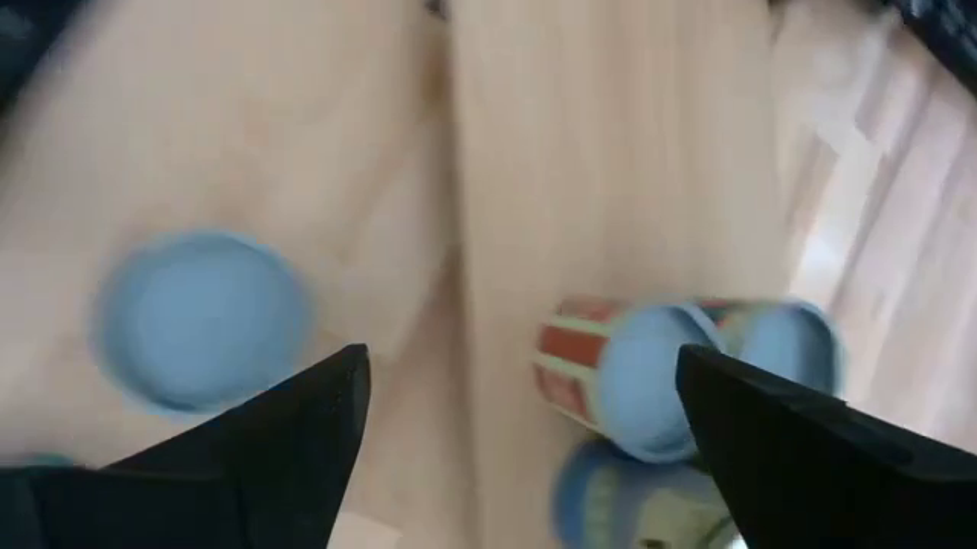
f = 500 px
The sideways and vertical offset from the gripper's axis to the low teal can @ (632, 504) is 4.7 centimetres right and 9.5 centimetres down.
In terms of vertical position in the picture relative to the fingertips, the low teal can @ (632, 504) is further down.
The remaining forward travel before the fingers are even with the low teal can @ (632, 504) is 5.4 centimetres.
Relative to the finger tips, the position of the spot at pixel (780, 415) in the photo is lower.
